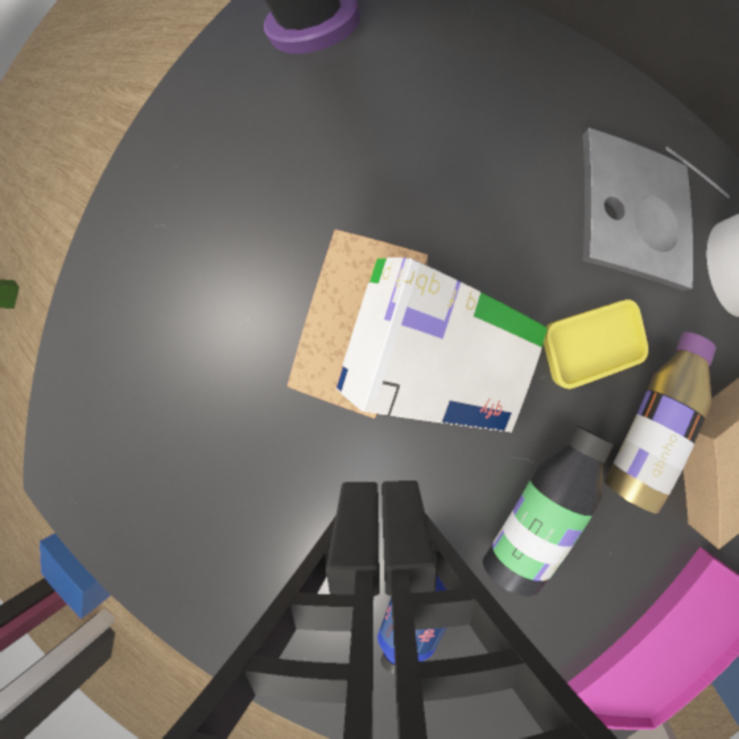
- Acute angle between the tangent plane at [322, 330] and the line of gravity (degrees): 90
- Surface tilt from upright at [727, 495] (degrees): 90
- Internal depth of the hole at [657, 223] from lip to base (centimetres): 0.7
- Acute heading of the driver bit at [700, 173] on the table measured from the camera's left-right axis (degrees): 23
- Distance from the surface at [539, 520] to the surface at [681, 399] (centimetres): 12.4
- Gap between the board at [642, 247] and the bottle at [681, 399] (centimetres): 3.7
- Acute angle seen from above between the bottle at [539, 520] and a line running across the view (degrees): 67
